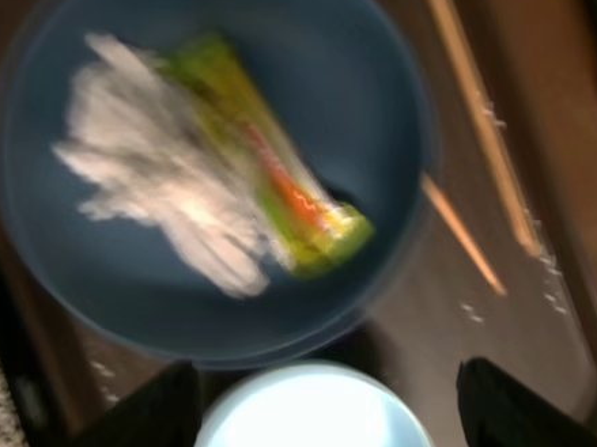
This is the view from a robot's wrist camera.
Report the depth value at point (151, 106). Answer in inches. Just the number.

8.9

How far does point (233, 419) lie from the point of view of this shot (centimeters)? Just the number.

21.6

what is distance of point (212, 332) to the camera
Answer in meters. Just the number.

0.225

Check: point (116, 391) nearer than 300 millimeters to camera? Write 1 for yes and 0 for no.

1

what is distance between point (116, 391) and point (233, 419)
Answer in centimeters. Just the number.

8.2

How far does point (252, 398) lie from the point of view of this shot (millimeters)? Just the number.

212

